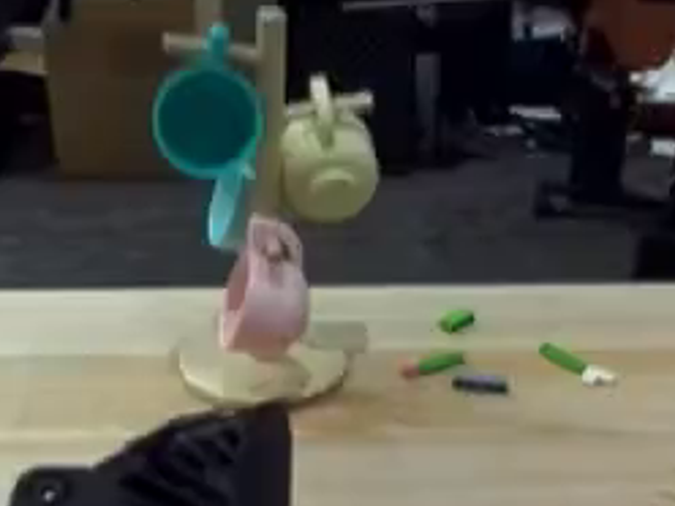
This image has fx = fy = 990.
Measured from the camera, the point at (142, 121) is 3.23 m away.
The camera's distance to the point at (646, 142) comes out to 3.46 m.
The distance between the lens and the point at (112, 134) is 3.25 m.
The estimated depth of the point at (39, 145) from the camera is 3.58 m.
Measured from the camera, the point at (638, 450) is 0.53 m away.
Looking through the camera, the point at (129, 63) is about 3.15 m away.
